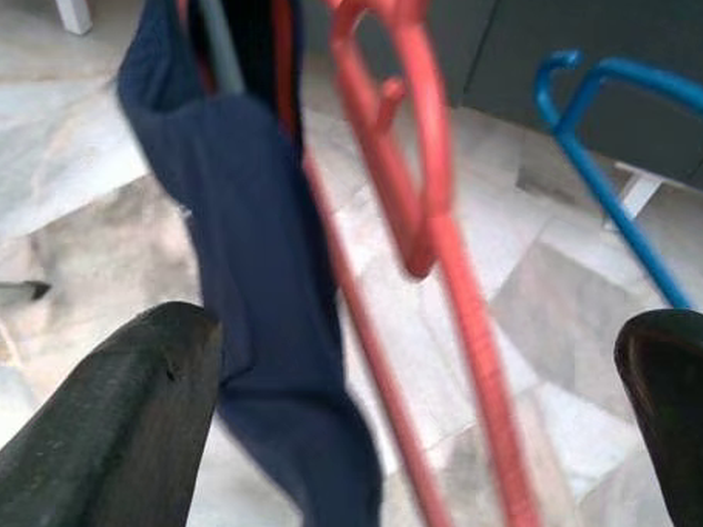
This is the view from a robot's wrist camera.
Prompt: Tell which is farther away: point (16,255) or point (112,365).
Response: point (16,255)

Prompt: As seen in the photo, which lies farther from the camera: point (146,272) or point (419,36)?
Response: point (146,272)

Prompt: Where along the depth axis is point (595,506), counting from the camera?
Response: about 872 millimeters

